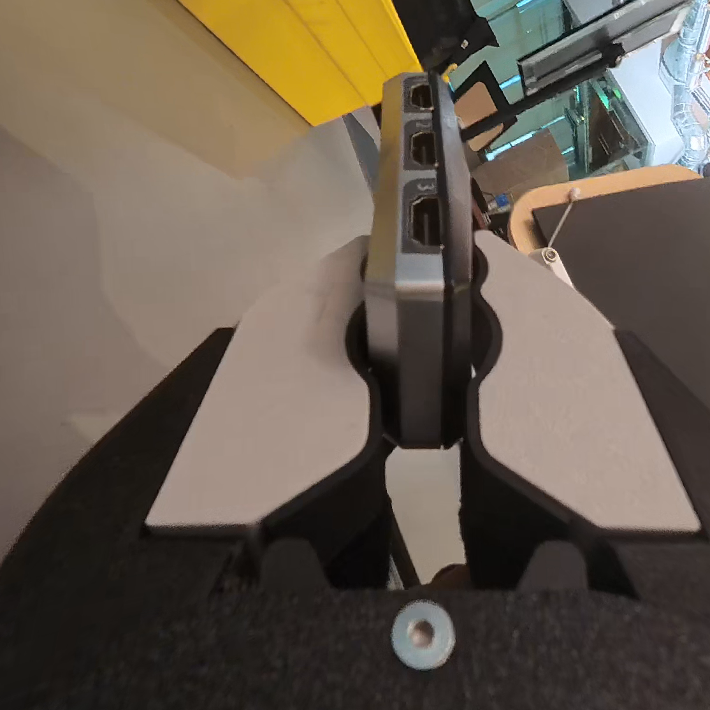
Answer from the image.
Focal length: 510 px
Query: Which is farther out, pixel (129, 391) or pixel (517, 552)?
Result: pixel (129, 391)
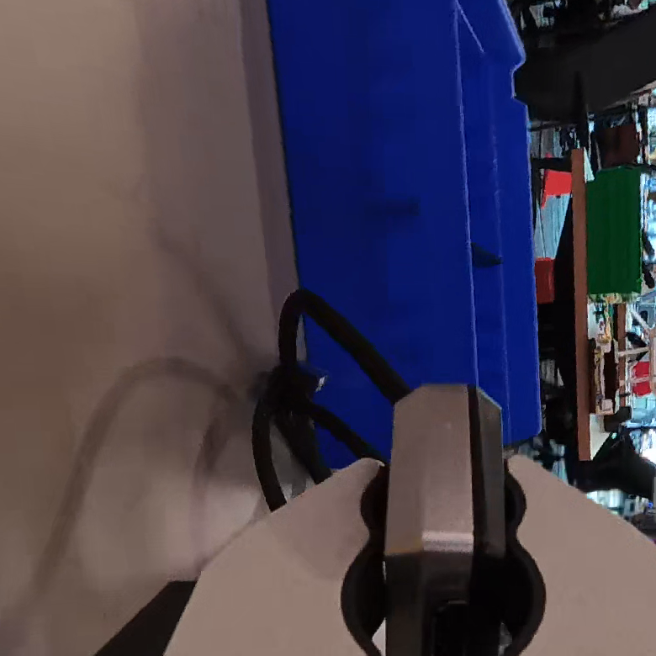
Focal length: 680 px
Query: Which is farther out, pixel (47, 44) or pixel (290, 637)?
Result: pixel (47, 44)
